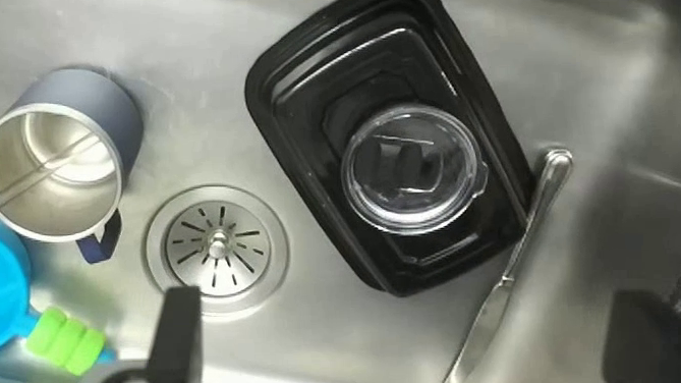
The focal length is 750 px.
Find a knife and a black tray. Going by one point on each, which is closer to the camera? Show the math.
Knife: at (521, 247), depth ≈ 57.0 cm
Black tray: at (313, 85), depth ≈ 49.2 cm
Depths: 49.2 < 57.0
Answer: black tray
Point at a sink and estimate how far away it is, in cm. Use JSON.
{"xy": [190, 6], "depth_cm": 51.6}
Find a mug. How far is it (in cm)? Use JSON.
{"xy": [107, 108], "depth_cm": 49.5}
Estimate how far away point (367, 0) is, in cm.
49.0
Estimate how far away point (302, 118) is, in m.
0.500
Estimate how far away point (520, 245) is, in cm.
57.0
